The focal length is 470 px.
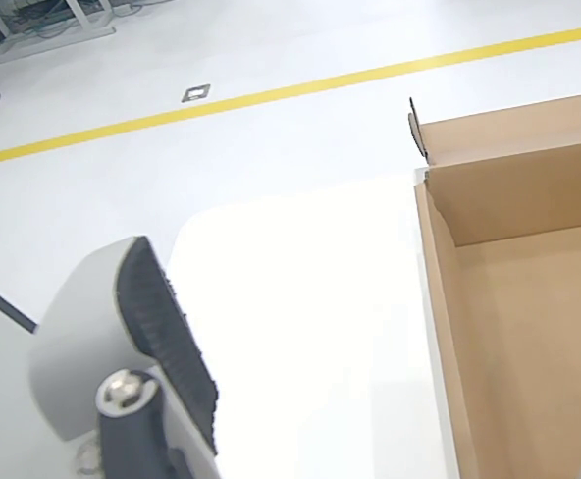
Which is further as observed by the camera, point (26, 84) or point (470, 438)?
point (26, 84)

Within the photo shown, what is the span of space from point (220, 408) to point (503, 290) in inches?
8.22

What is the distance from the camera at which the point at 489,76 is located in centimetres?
172.3

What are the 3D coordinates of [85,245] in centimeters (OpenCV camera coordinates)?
(-70.2, 2.5, 179.1)

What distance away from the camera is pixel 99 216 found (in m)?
1.892

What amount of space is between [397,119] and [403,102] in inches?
4.10

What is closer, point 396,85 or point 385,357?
point 385,357

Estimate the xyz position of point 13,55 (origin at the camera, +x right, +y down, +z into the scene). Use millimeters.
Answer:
(-1828, -1220, 3514)

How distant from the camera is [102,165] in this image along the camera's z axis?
2146 millimetres

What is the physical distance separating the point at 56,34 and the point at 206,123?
81.99 inches

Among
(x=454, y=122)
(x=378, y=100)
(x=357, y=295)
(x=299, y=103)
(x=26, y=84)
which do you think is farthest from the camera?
(x=26, y=84)

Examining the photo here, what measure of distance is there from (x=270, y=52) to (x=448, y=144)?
81.74 inches

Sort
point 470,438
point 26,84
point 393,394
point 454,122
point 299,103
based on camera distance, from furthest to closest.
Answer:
point 26,84 > point 299,103 > point 454,122 > point 393,394 > point 470,438

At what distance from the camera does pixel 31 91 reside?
2989 millimetres

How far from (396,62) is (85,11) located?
2.526 metres

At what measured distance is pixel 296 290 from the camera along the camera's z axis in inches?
14.78

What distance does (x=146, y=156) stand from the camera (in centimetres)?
208.2

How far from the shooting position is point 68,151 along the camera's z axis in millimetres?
2327

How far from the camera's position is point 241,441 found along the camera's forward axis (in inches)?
11.91

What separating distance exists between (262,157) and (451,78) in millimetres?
801

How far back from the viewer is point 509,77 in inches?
65.96

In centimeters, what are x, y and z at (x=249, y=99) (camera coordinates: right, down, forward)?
(-17.1, -60.6, 214.3)

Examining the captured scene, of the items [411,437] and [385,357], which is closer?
[411,437]
